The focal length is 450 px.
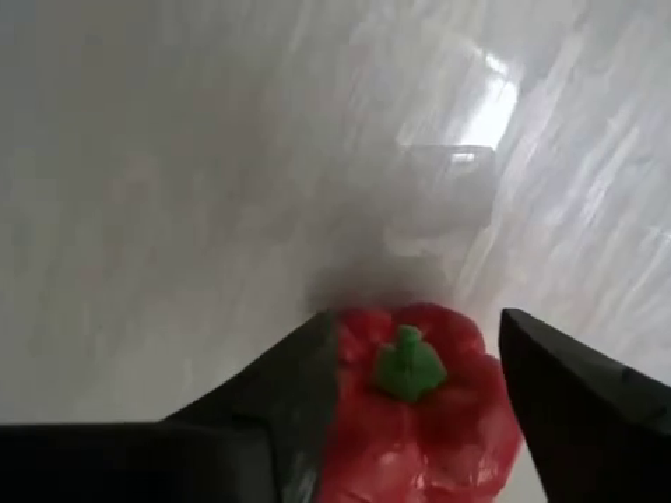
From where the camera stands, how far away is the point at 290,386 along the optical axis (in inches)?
2.72

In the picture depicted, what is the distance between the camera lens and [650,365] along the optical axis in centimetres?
17.4

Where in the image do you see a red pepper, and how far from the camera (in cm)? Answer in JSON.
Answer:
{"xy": [413, 405], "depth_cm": 11.5}

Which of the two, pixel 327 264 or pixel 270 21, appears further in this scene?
pixel 327 264

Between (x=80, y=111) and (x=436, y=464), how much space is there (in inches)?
5.79

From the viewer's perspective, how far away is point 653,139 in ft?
0.49

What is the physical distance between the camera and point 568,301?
16.6 centimetres

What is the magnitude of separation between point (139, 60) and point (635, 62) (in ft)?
0.52

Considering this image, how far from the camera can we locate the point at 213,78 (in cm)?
14.5

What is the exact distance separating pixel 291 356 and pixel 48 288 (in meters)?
0.12

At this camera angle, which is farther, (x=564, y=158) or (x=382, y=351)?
(x=564, y=158)

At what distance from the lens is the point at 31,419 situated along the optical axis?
0.18 metres

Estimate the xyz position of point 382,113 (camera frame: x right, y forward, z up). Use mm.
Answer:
(16, 147, 45)

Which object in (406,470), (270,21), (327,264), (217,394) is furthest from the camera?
(327,264)

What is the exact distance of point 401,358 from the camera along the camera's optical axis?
0.12 metres

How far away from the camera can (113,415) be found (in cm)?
18.1

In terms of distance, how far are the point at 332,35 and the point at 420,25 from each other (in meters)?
0.03

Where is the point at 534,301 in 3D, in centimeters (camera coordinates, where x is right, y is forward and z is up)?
(7.6, 16.6, -1.9)
